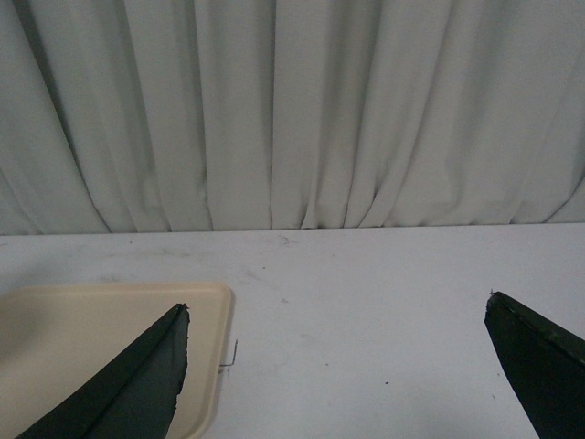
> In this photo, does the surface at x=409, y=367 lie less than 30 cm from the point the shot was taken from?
No
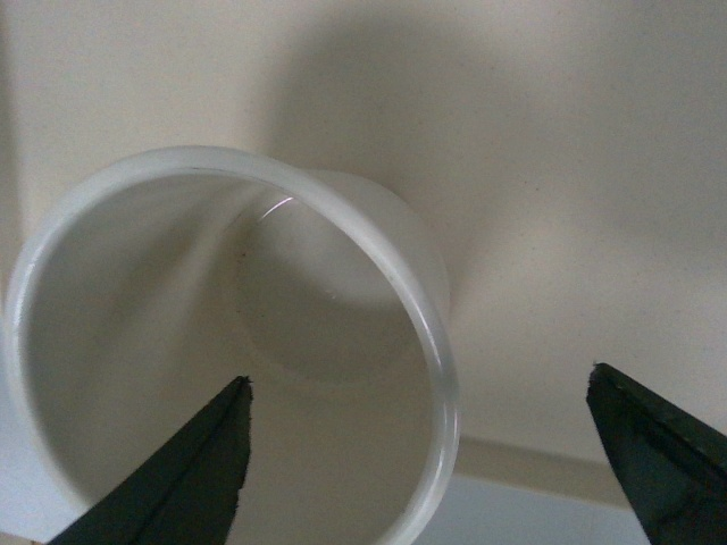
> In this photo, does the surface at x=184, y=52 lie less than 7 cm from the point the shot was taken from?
No
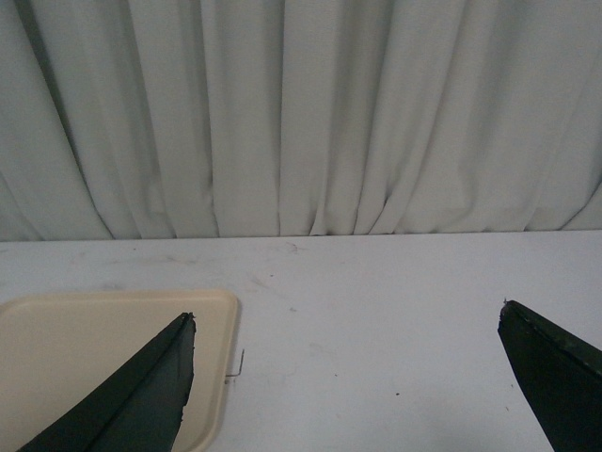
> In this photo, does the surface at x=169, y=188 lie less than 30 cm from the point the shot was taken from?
No
